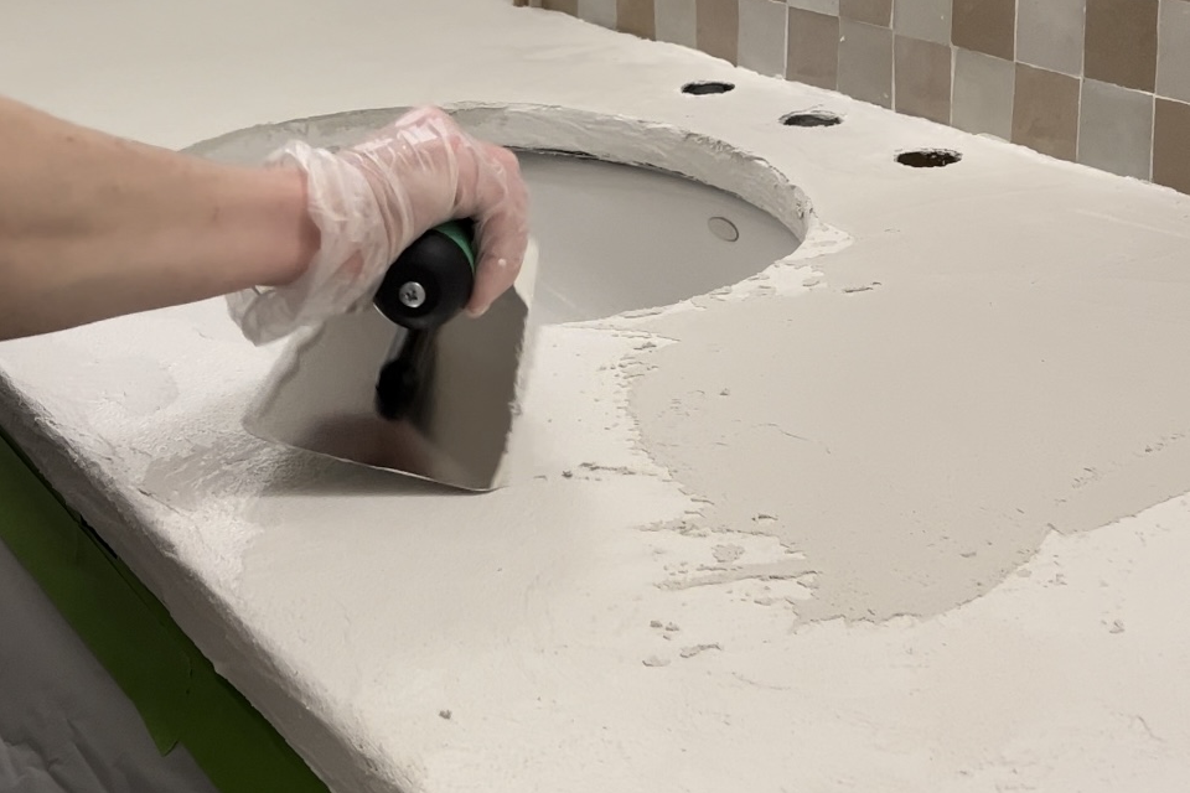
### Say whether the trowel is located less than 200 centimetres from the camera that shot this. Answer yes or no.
yes

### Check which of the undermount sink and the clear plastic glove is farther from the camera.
the undermount sink

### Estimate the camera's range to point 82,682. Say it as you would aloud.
one hundred thirty-nine centimetres

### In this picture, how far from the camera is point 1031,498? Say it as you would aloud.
one hundred twenty-three centimetres

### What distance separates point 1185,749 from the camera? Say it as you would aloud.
one hundred nine centimetres

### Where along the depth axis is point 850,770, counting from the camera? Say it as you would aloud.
one hundred eight centimetres

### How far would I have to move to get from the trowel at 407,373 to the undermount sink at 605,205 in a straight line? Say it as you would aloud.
forty-eight centimetres

